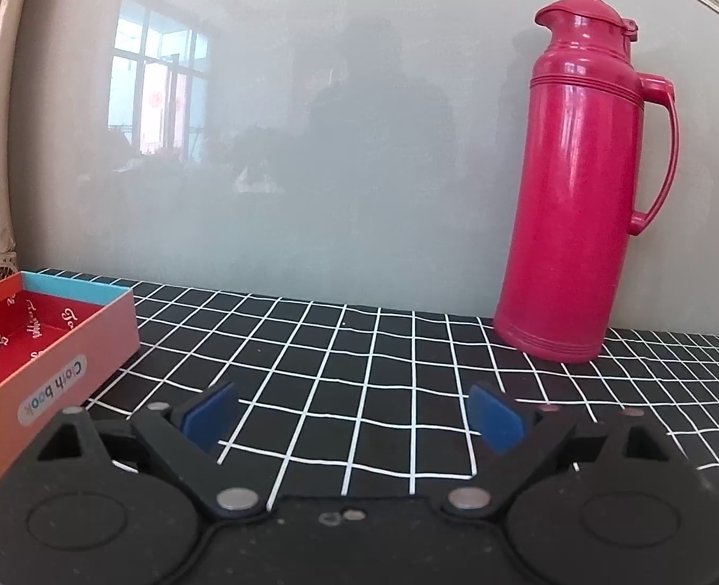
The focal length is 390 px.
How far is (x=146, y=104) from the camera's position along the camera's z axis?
0.428 m

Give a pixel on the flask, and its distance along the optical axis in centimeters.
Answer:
(576, 185), 31.8 centimeters

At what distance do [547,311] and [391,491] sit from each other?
0.808 ft

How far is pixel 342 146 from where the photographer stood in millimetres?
429

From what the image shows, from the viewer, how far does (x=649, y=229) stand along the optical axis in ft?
1.368

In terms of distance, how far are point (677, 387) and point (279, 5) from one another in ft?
2.056

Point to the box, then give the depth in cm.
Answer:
[74,349], 21.7 cm

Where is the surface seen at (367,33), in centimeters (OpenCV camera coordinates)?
(1.0, -29.9, 38.3)

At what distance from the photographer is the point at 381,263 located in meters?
0.467

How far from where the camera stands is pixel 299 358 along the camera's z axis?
33.4cm

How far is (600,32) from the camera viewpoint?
26.7 centimetres

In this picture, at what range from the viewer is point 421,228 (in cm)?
45.1

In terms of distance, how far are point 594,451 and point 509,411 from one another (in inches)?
1.17

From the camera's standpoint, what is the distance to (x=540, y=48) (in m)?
0.365

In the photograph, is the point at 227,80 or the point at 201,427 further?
the point at 227,80

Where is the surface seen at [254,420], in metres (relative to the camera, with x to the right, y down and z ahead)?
(-0.071, 0.087, 0.252)

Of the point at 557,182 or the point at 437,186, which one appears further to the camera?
the point at 437,186

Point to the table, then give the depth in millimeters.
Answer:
(364,355), 348 millimeters

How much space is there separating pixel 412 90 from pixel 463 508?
43.8 cm

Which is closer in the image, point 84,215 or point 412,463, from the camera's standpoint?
point 412,463
